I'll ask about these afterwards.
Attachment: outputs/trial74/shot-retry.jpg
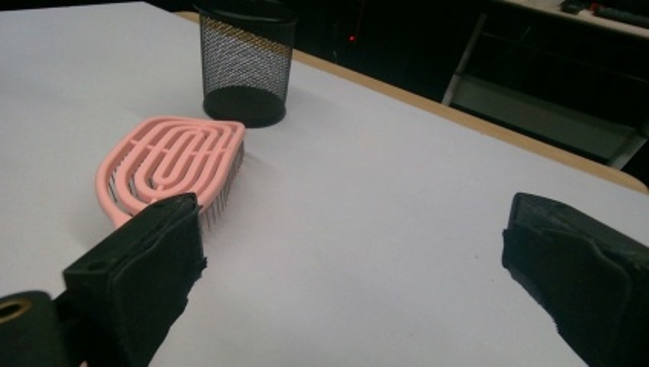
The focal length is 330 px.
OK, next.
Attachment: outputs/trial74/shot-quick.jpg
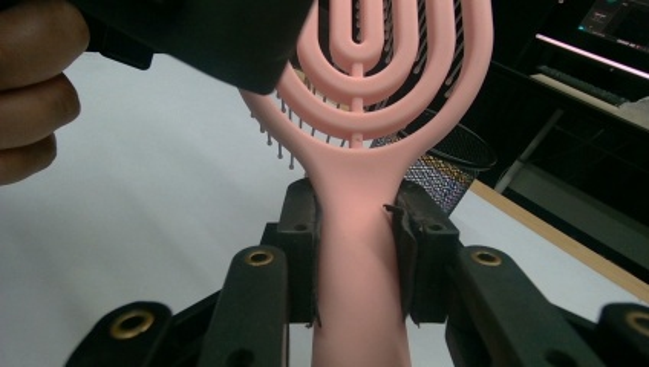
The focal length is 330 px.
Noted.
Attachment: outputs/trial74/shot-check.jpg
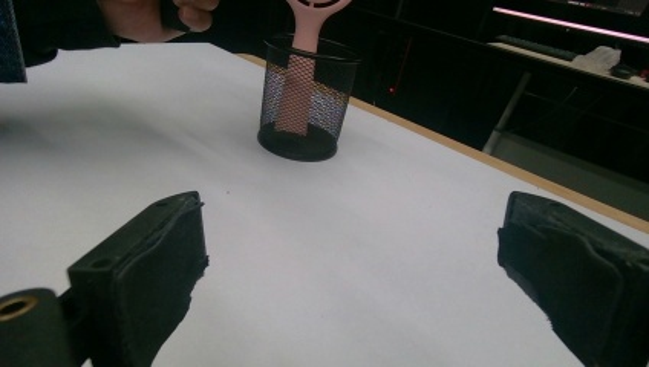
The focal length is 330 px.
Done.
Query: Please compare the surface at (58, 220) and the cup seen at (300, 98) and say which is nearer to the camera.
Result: surface at (58, 220)
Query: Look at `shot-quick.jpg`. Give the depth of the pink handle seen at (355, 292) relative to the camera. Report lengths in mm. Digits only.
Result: 77
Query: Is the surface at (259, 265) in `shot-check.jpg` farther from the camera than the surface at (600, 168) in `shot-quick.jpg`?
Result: No
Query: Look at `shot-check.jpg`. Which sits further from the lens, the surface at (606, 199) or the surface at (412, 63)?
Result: surface at (412, 63)
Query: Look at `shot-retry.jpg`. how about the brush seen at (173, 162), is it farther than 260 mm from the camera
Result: No
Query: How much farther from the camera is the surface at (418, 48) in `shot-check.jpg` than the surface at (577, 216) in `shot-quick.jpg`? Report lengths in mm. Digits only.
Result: 275
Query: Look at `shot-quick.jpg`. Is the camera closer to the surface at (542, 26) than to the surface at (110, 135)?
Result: No
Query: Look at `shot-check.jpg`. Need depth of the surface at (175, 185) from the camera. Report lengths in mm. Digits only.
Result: 245
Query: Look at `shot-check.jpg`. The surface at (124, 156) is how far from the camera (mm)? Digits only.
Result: 265
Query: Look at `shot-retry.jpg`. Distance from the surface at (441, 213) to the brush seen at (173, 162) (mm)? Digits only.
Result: 199
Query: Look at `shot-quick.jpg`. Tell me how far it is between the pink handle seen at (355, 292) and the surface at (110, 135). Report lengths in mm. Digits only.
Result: 281
